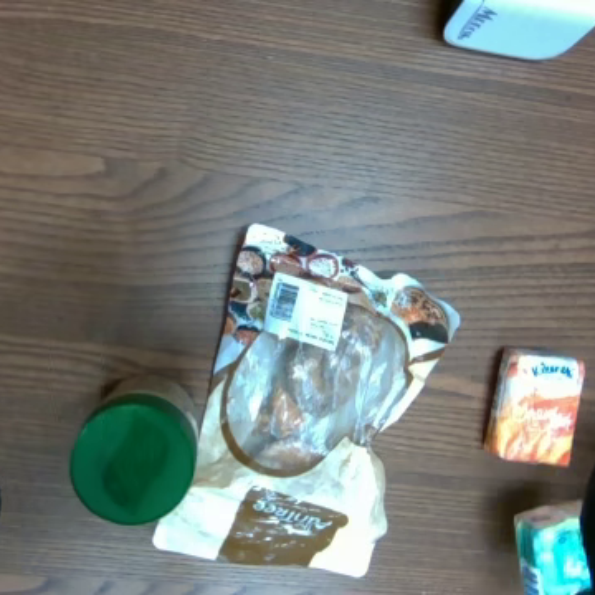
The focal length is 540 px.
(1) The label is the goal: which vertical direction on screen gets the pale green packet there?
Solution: up
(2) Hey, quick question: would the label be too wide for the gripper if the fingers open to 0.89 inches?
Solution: yes
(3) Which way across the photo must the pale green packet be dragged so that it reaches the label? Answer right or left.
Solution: left
